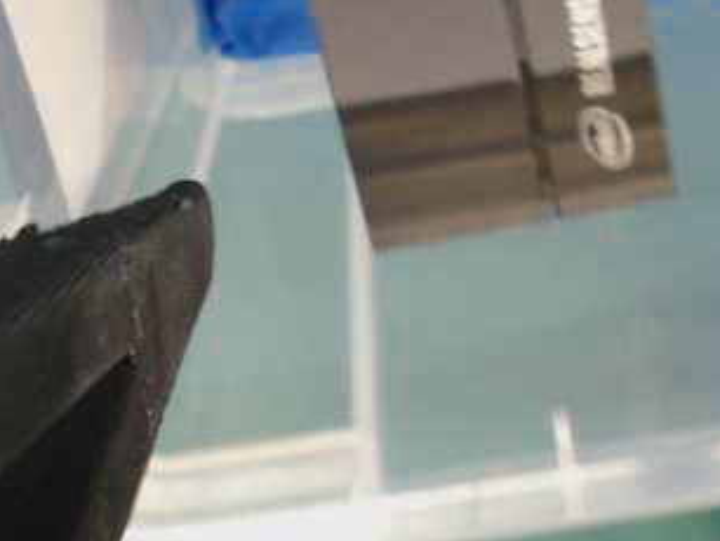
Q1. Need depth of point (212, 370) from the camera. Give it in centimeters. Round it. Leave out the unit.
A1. 26

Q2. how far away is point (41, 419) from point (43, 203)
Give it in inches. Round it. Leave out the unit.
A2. 4

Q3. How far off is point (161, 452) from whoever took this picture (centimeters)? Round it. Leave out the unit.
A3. 24

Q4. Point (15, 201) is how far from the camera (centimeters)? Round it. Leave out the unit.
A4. 21

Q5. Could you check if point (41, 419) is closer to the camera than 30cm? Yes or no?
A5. yes

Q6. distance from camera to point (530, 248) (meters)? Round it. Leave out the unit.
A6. 0.28

